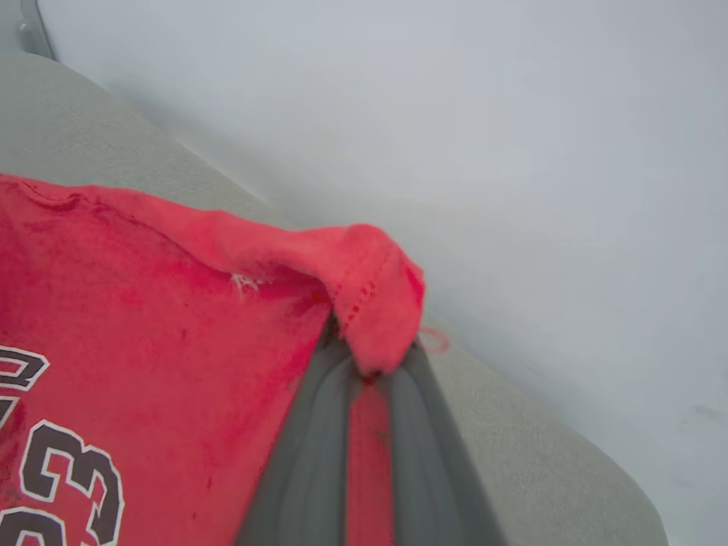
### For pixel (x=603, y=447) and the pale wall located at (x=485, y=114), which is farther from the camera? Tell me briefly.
Probably pixel (x=603, y=447).

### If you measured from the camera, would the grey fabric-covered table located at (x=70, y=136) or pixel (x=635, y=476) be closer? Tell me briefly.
The grey fabric-covered table located at (x=70, y=136), by the look of it.

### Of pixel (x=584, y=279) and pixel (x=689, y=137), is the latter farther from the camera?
no

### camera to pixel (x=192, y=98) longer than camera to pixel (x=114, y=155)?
yes

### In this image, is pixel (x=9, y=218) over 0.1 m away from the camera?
yes

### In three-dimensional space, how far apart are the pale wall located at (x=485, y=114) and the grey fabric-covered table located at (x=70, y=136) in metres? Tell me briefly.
About 0.497 m.

